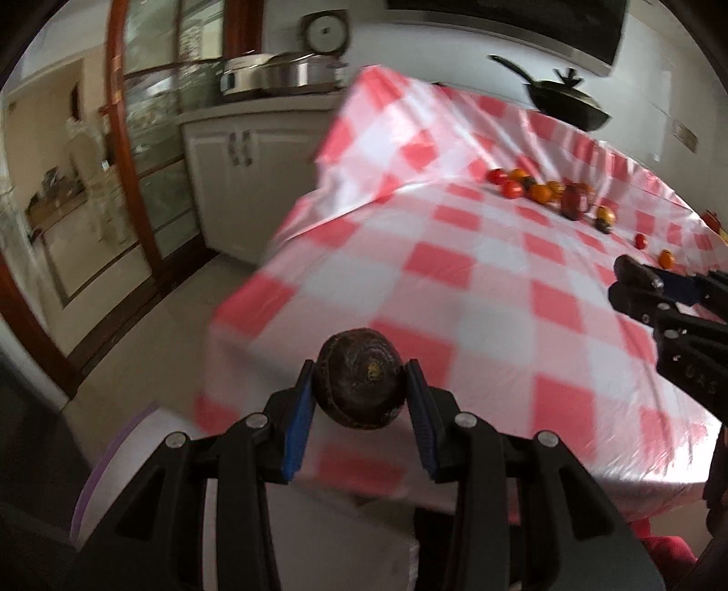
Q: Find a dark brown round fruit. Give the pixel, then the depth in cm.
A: [362, 378], 10.5 centimeters
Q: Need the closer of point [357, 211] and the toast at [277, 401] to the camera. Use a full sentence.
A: No toast in view, so I can't say.
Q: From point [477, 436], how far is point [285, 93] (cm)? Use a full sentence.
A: Between point [477, 436] and point [285, 93], the distance is 119.4 centimeters.
